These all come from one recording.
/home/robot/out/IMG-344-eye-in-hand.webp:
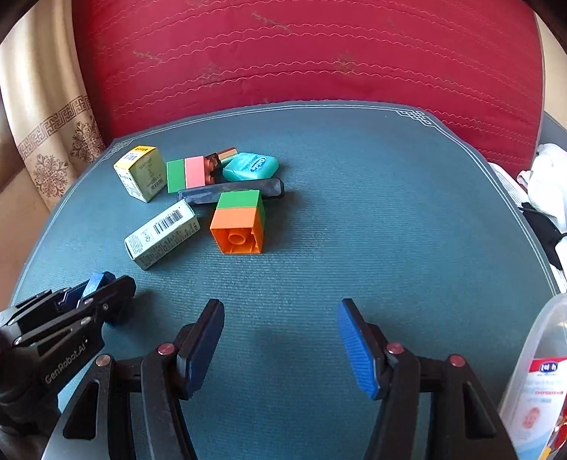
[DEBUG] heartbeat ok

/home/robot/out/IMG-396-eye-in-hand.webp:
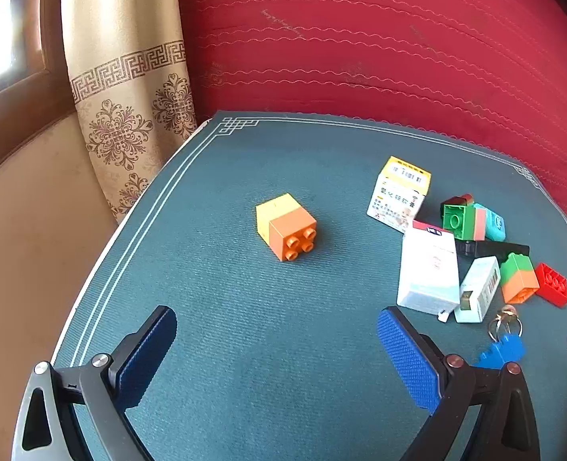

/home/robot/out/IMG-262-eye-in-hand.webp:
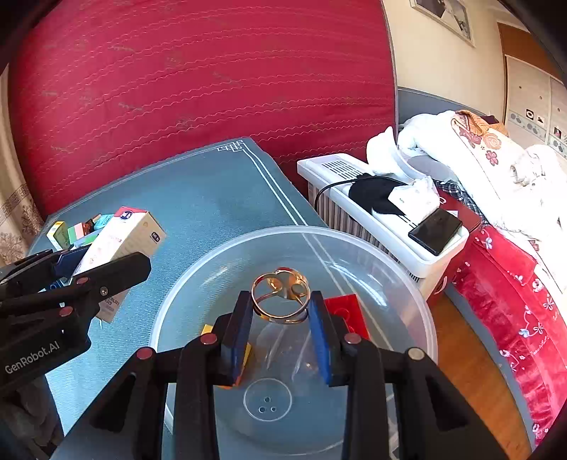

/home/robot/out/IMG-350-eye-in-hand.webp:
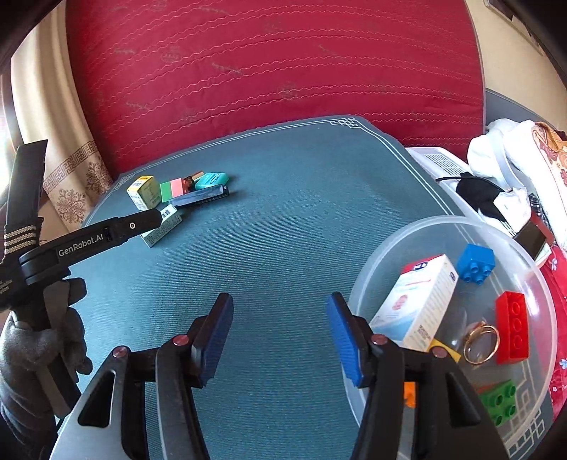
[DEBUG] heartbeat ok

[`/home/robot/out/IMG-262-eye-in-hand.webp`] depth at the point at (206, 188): 37.7 cm
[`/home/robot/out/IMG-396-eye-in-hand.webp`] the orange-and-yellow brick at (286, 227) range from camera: 18.1 cm
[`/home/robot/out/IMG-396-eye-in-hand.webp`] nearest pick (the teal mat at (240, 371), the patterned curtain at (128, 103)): the teal mat
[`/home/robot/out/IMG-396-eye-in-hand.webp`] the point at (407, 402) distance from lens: 11.7 cm
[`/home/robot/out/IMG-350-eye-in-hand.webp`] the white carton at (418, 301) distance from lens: 11.1 cm
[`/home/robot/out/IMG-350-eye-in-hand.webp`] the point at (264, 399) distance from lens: 13.2 cm
